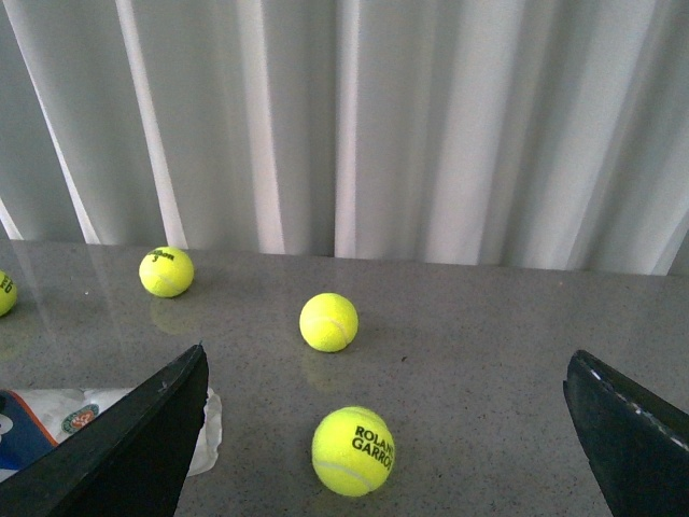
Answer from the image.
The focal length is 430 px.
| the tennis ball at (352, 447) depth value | 32.3 cm |
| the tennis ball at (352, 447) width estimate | 6.5 cm |
